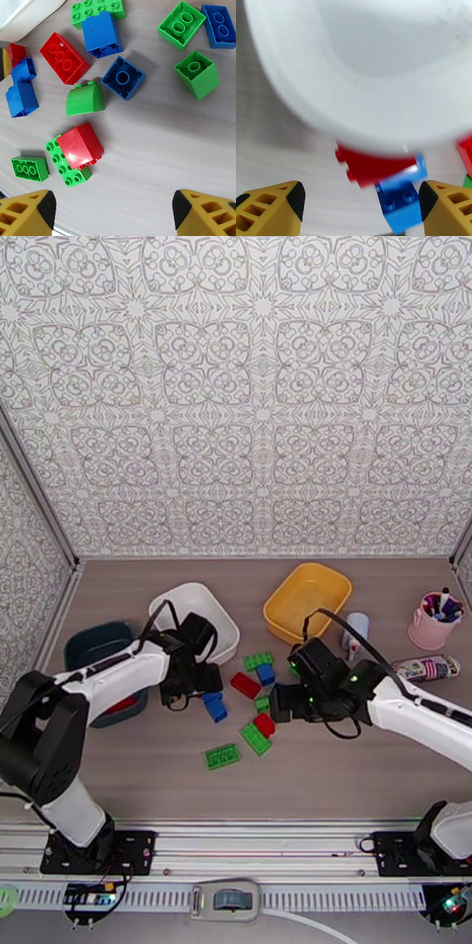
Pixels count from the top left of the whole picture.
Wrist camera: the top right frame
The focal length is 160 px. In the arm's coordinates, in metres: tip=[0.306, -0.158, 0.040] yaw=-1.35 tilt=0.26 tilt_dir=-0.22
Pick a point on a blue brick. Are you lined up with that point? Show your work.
Blue brick: at (400, 201)
Where the gripper would land: (359, 191)
Error right in the image ≈ 0.032 m
Error up in the image ≈ -0.021 m
Image right, in the arm's axes = (cos(yaw), sin(yaw)) = (cos(-1.35), sin(-1.35)) = (0.219, -0.976)
Image up, in the arm's axes = (-sin(yaw), cos(yaw)) = (0.976, 0.219)
Move = error right × image right + error up × image up = 0.032 × (0.219, -0.976) + (-0.021) × (0.976, 0.219) = (-0.013, -0.036) m
New position = tip + move = (0.306, -0.158) + (-0.013, -0.036) = (0.293, -0.194) m
Length of the move = √((-0.013)² + (-0.036)²) = 0.038 m
Lined up (within 0.02 m)? 0.038 ≥ 0.02, so no
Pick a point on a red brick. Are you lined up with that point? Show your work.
Red brick: at (371, 168)
Where the gripper would land: (359, 191)
Error right in the image ≈ 0.007 m
Error up in the image ≈ 0.017 m
Image right, in the arm's axes = (cos(yaw), sin(yaw)) = (cos(-1.35), sin(-1.35)) = (0.219, -0.976)
Image up, in the arm's axes = (-sin(yaw), cos(yaw)) = (0.976, 0.219)
Move = error right × image right + error up × image up = 0.007 × (0.219, -0.976) + 0.017 × (0.976, 0.219) = (0.018, -0.003) m
New position = tip + move = (0.306, -0.158) + (0.018, -0.003) = (0.324, -0.161) m
Length of the move = √(0.018² + (-0.003)²) = 0.018 m
Lined up (within 0.02 m)? 0.018 < 0.02, so yes
